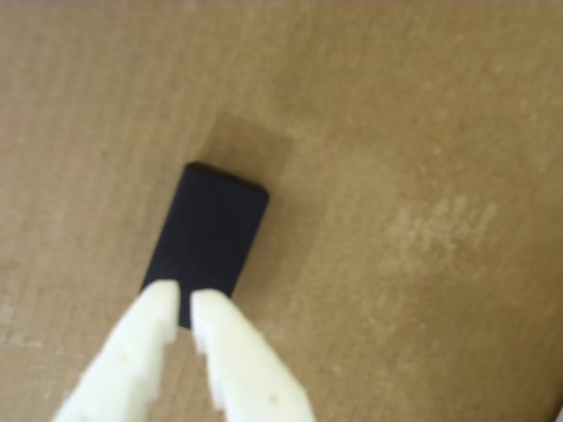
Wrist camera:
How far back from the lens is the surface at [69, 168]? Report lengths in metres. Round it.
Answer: 0.17 metres
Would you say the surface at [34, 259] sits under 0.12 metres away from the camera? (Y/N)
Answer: N
